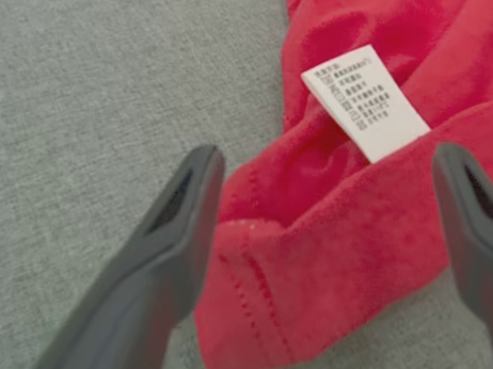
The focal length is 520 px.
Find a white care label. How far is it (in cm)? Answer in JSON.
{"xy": [366, 101], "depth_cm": 14.2}
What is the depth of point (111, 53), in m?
0.189
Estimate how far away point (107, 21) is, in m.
0.201
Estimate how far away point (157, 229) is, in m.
0.082
